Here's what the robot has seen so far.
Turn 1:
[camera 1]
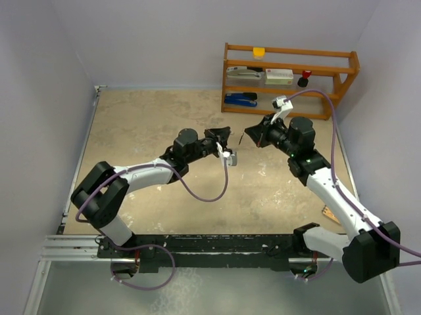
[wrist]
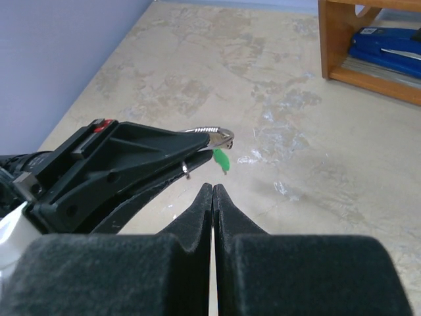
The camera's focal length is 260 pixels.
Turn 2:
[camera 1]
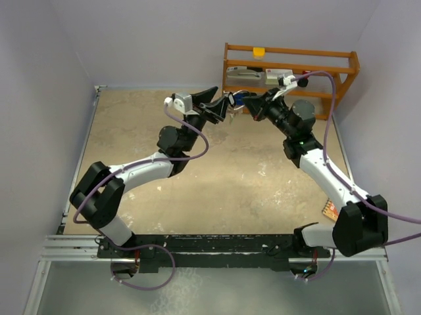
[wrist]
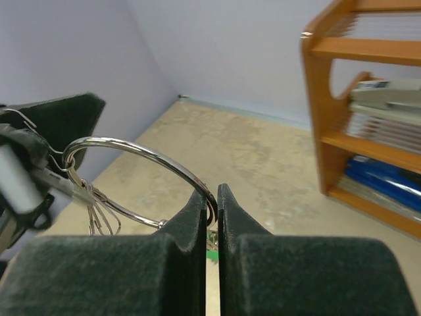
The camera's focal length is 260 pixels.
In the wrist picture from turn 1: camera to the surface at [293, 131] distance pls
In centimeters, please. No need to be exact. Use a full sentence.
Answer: The surface at [293, 131] lies at roughly 42 cm from the camera.
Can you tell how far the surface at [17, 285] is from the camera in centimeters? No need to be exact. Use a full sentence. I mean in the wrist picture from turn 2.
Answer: By my estimate, the surface at [17, 285] is 3 cm from the camera.
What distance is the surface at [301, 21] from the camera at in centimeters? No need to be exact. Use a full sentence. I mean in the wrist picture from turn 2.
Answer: The distance between the lens and the surface at [301, 21] is 46 cm.
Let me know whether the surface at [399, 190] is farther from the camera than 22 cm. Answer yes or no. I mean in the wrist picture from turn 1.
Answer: yes
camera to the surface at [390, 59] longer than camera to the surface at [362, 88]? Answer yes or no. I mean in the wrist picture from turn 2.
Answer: no
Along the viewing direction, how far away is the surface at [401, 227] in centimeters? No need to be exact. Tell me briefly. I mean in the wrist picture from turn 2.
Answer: The surface at [401, 227] sits 38 cm from the camera.
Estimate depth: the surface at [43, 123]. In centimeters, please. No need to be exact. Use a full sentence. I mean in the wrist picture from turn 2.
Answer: The camera sees the surface at [43, 123] at a depth of 18 cm.
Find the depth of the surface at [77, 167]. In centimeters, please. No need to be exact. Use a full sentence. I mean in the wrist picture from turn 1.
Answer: From where the picture was taken, the surface at [77, 167] is about 18 cm away.
